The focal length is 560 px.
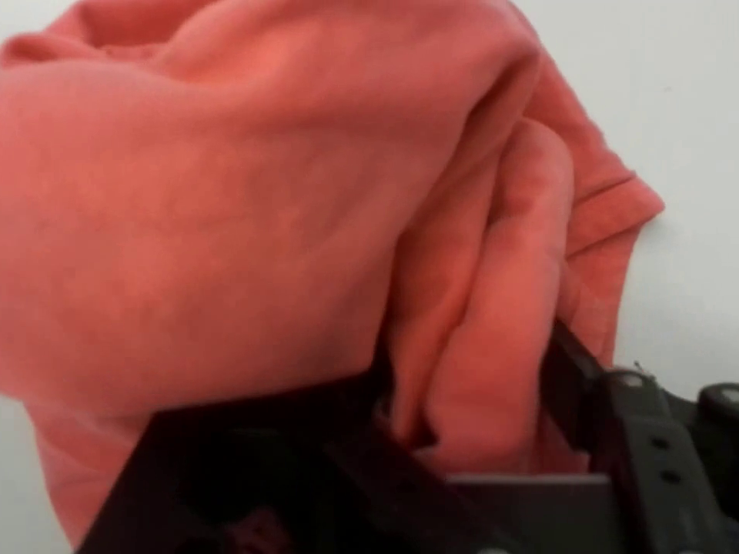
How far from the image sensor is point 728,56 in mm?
170

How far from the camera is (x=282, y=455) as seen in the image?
4.05 inches

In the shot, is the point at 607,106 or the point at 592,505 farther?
the point at 607,106

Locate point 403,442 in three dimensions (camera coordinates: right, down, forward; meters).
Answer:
(0.006, 0.029, 0.097)

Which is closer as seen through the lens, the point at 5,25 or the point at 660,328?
the point at 5,25

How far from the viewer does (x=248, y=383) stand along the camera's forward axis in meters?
0.104

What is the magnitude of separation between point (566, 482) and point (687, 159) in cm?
12.4

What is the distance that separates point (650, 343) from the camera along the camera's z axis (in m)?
0.188

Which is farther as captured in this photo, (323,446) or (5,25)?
(5,25)

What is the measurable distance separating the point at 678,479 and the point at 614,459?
1.4 centimetres

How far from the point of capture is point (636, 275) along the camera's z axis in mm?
183

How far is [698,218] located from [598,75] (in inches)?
2.19

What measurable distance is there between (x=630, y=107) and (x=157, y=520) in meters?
0.165

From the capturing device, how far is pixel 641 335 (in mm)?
187

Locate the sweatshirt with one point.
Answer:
(199, 231)

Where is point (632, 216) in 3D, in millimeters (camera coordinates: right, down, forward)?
(79, -18, 174)

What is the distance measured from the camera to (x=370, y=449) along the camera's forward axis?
0.095m

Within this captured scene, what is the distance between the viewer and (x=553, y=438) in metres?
0.142
